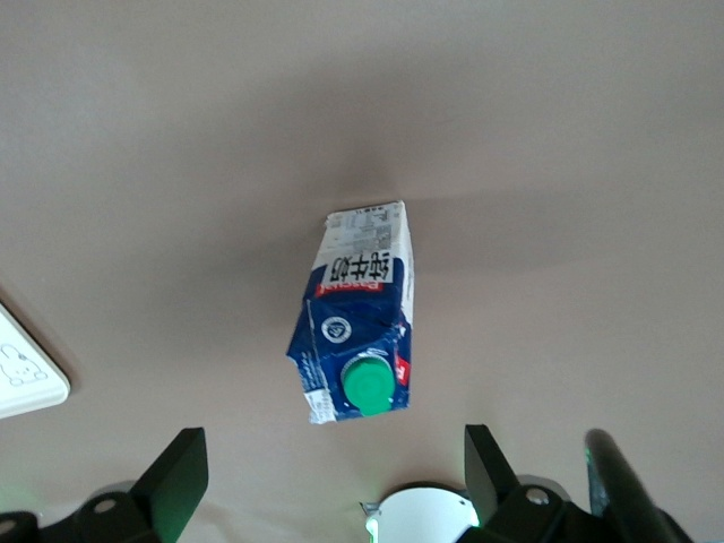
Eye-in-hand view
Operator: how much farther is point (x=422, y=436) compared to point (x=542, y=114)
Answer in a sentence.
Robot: The front-to-back separation from point (x=542, y=114) back to point (x=422, y=436) is 0.214 m.
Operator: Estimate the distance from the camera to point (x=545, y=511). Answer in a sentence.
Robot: Seen from the camera, point (x=545, y=511) lies at a depth of 0.098 m.
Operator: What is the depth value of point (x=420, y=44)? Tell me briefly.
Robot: The camera's distance to point (x=420, y=44) comes out to 0.351 m.
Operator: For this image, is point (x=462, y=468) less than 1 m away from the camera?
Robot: Yes
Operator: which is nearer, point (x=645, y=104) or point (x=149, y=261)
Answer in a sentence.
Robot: Of point (x=645, y=104) and point (x=149, y=261), nearest the camera position is point (x=645, y=104).
